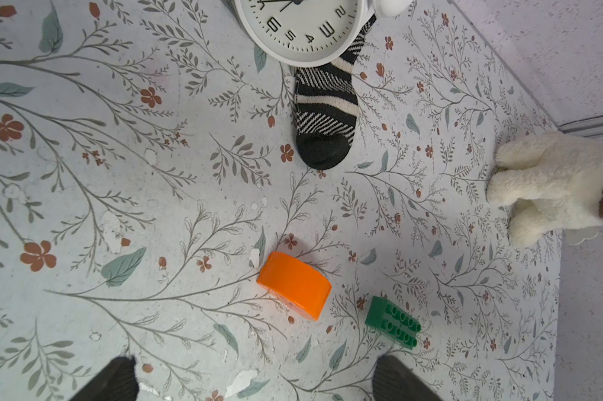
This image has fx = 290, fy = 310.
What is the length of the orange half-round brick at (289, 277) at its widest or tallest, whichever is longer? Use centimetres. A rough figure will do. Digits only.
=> 6
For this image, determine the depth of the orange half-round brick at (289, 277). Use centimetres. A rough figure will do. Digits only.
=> 24
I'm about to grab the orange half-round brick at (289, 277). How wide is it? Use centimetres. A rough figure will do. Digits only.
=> 3
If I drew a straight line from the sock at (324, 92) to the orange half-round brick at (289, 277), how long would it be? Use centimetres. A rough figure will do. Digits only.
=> 18
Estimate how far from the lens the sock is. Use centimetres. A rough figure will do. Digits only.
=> 29
